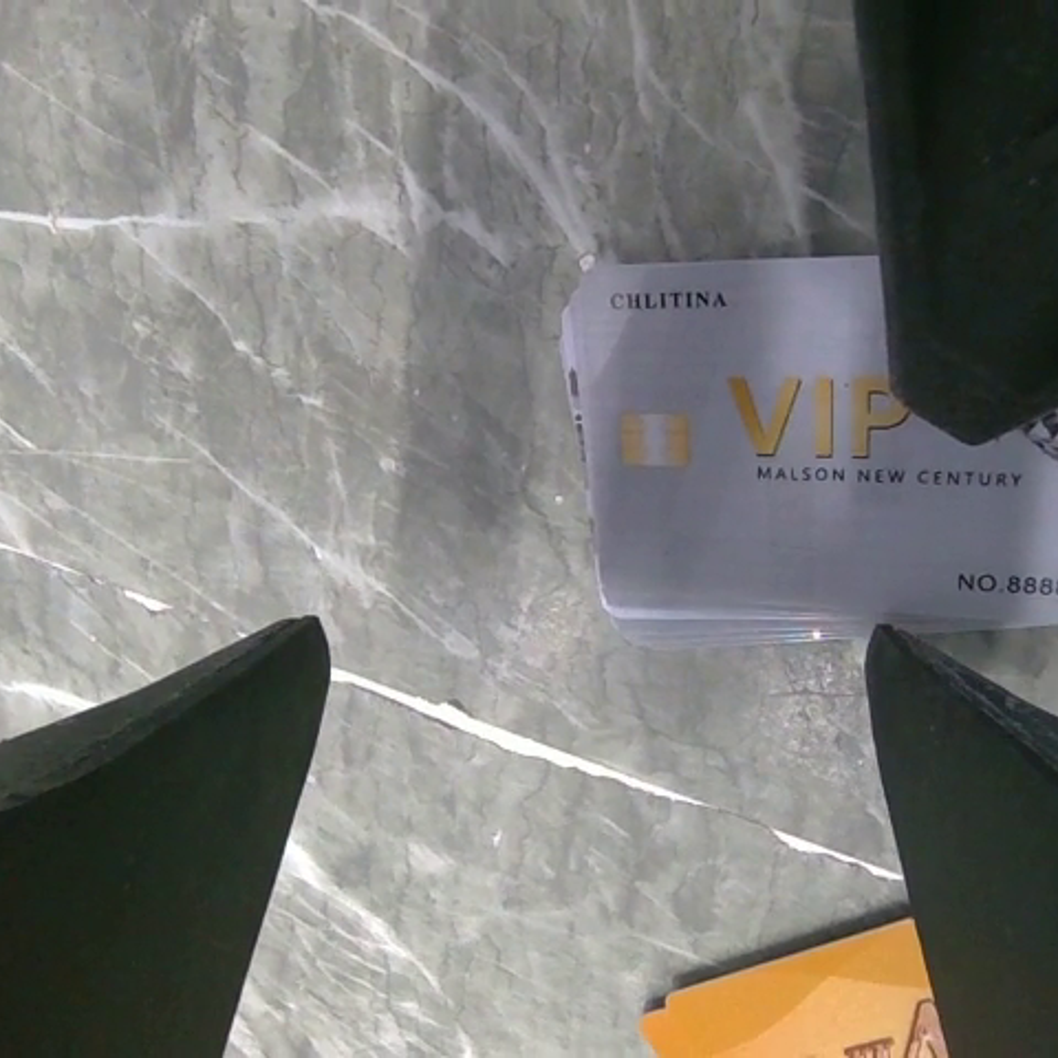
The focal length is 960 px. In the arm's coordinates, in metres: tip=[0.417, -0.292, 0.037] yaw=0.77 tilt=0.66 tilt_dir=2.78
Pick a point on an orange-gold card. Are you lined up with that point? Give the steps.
Orange-gold card: at (838, 1001)
Where the gripper would land if lowered vertically: (628, 608)
Error right in the picture ≈ 0.041 m
Error up in the picture ≈ -0.076 m
Picture right, in the arm's axes = (cos(yaw), sin(yaw)) = (cos(0.77), sin(0.77)) = (0.718, 0.696)
Picture up, in the arm's axes = (-sin(yaw), cos(yaw)) = (-0.696, 0.718)
Move = error right × picture right + error up × picture up = 0.041 × (0.718, 0.696) + (-0.076) × (-0.696, 0.718) = (0.082, -0.026) m
Goal = tip + move = (0.417, -0.292) + (0.082, -0.026) = (0.499, -0.318) m
Length of the move = √(0.082² + (-0.026)²) = 0.086 m
Lined up (within 0.02 m)? 0.086 ≥ 0.02, so no
